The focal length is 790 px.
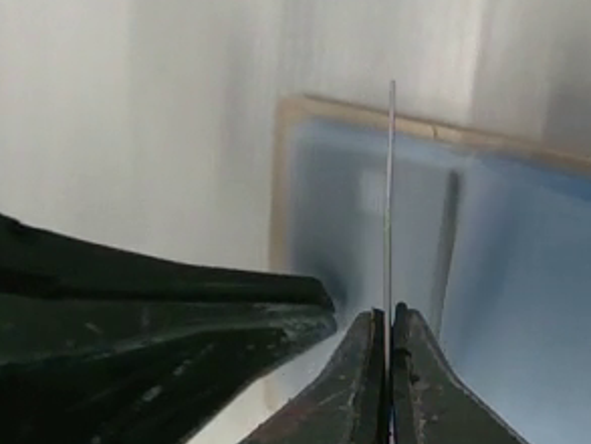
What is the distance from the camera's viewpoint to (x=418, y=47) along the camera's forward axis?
0.668 ft

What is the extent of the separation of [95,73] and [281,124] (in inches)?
4.19

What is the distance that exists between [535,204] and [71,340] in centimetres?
10.8

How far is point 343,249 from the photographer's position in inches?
9.05

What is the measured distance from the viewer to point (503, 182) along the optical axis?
18.5 centimetres

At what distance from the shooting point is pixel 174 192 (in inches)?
11.53

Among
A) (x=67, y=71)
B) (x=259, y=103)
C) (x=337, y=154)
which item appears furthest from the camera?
(x=67, y=71)

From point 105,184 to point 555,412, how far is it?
0.207 m

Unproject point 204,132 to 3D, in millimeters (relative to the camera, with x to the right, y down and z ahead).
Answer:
(-30, -30, 275)

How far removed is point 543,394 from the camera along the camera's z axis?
0.184 meters

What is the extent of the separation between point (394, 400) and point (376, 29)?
13.7 cm

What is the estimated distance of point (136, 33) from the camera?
296 millimetres

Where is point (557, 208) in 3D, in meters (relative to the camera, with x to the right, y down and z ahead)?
(0.060, -0.003, 0.176)

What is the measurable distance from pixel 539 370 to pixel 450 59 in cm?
8.0

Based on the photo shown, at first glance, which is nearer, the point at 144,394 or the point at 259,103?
the point at 144,394

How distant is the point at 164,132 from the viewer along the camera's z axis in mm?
292

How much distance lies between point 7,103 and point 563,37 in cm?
27.9

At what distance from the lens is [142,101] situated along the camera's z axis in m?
0.299

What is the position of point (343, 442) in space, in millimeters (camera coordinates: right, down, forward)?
(5, 24, 85)

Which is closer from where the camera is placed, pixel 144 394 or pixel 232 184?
pixel 144 394

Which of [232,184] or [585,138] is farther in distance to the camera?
[232,184]

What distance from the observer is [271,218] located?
0.838ft

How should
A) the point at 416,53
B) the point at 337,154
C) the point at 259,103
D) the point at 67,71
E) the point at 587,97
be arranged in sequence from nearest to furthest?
1. the point at 587,97
2. the point at 416,53
3. the point at 337,154
4. the point at 259,103
5. the point at 67,71
